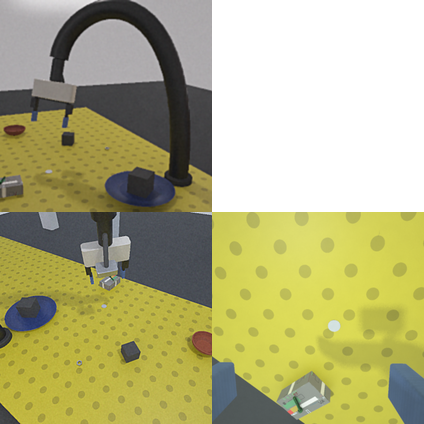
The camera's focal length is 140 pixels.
what depth is the coin @ (333, 325) at
(Unit: inches) Roughly is fine. Spell it out. Ten inches
The bolt @ (297, 405) — depth? (Unit: inches) Roughly is fine. Spell it out. Eleven inches
What is the distance between the camera and the box @ (305, 395)? (Unit: inches) Roughly is fine. Spell it out. Eleven inches
